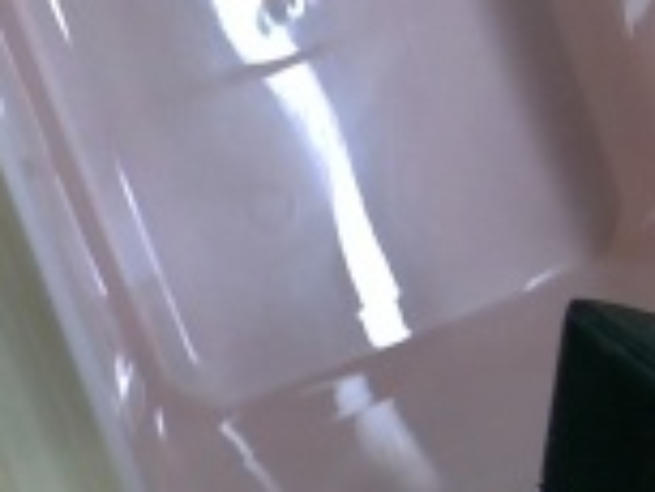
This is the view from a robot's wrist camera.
Q: I need to know which is nearer the camera, pixel column 473, row 6 or pixel column 36, row 211.
Options: pixel column 473, row 6 | pixel column 36, row 211
A: pixel column 36, row 211
Q: What's the distance to pixel column 378, row 198 from the camera position?
Options: 242 cm | 58 cm | 28 cm | 118 cm
A: 28 cm
Q: What's the distance to pixel column 554, row 211 from the camera position?
Options: 14 cm | 29 cm
A: 29 cm
